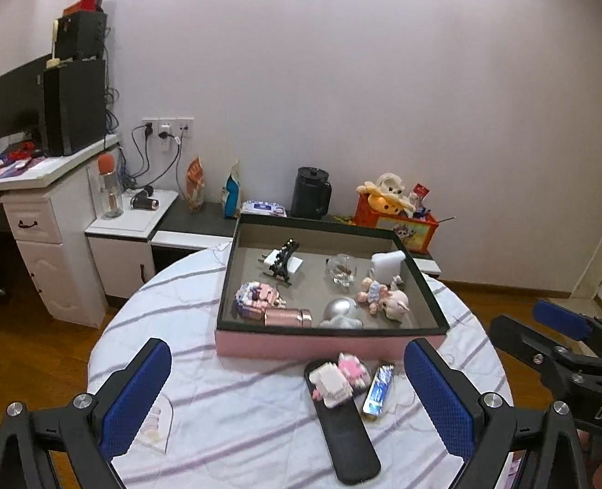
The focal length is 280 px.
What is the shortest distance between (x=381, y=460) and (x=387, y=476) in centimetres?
2.0

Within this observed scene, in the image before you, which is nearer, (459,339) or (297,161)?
(459,339)

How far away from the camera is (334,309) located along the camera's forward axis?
339 mm

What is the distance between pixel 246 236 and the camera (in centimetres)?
48.0

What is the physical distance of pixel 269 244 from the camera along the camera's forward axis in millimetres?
491

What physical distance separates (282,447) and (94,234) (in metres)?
1.07

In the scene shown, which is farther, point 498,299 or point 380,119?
point 498,299

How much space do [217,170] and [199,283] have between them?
945 mm

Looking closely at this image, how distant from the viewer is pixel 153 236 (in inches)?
38.81

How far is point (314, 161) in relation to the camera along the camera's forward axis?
48.38 inches

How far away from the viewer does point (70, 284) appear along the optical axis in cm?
84.5

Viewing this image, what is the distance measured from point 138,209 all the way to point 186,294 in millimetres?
886

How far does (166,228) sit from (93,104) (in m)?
0.64

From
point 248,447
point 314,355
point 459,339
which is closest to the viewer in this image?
point 248,447

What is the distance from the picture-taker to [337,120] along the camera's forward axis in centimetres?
113.3

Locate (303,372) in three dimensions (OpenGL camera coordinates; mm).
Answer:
(4, -146, -300)

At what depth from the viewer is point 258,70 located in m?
1.00

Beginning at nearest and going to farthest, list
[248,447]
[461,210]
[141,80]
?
[248,447]
[141,80]
[461,210]

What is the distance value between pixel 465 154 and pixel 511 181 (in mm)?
414

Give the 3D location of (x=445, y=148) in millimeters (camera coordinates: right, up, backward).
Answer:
(711, 477, -1205)

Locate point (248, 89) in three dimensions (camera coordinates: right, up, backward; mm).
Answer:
(-211, 647, -1037)

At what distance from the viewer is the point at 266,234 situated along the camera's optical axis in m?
0.48

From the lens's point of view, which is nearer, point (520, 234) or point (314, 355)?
point (314, 355)
